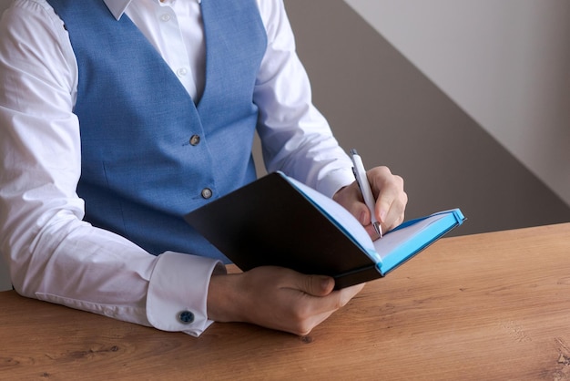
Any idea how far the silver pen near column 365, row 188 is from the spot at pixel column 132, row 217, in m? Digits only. 0.382
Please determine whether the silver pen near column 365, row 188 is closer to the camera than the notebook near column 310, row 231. No
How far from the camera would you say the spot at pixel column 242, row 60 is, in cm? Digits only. 175.2
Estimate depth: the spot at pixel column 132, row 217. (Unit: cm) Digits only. 173.1
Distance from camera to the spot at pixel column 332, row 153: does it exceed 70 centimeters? Yes
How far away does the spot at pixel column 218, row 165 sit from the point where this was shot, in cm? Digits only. 176.9
